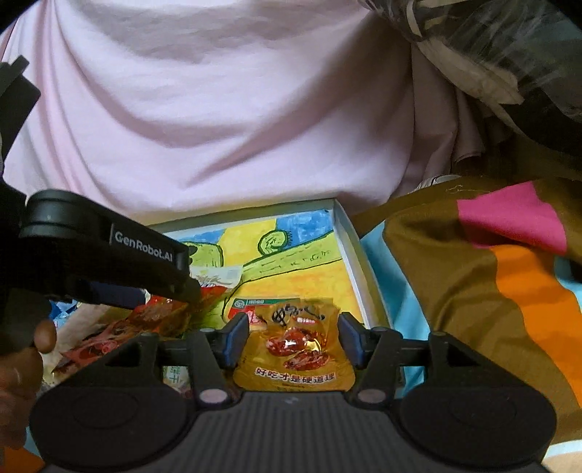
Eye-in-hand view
the point at 377,218 range from camera ... 10 inches.
the point at 469,181 camera depth ... 9 inches.
real distance the point at 377,218 to the point at 117,279 ... 9 inches.
the point at 388,172 distance from lens ... 12 inches.
Distance (the point at 302,147, the point at 469,181) ... 8 inches.
the point at 117,279-the point at 302,147 closer to camera ... The point at 117,279.
the point at 242,135 z-depth ... 12 inches.
